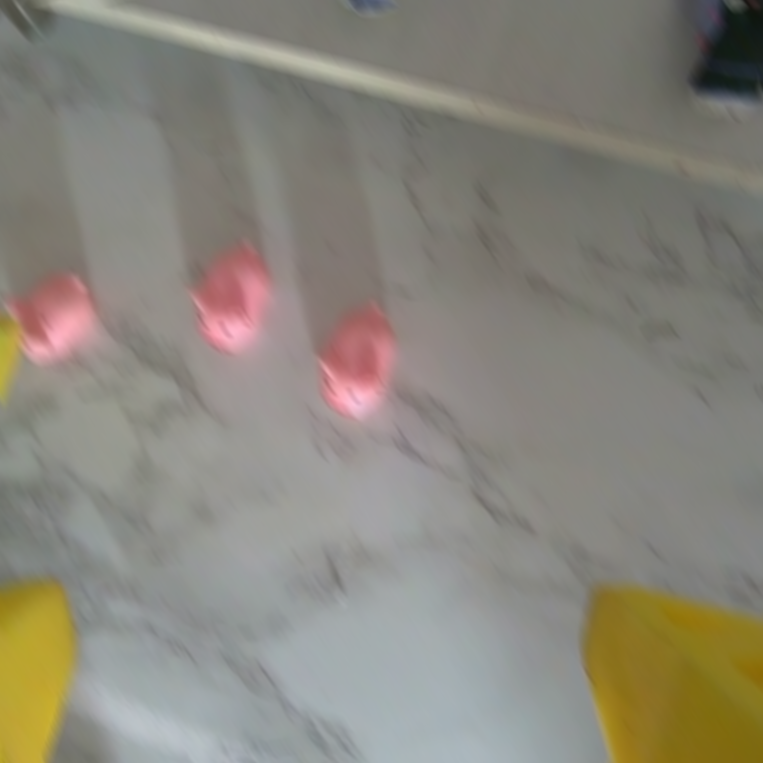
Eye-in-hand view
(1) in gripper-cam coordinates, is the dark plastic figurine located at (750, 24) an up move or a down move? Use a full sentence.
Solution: Judging by the wrist camera, the tool tip reaches alignment with the dark plastic figurine located at (750, 24) by moving up.
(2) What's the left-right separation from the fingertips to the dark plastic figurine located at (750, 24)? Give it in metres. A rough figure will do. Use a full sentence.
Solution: The lateral move that lines the hand up with the dark plastic figurine located at (750, 24) is 0.14 meters right.
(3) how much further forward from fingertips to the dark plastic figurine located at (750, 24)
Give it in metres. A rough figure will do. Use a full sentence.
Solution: The fingertips would come level with the dark plastic figurine located at (750, 24) after a forward move of 0.19 meters.
